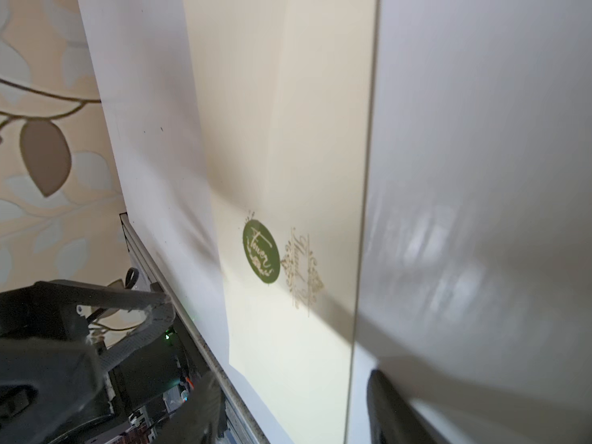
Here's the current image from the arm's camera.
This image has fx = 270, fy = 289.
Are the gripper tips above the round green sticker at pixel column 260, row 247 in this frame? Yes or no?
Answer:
No.
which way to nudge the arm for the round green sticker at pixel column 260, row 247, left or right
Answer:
Left.
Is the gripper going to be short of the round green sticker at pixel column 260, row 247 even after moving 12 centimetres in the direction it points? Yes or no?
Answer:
No.
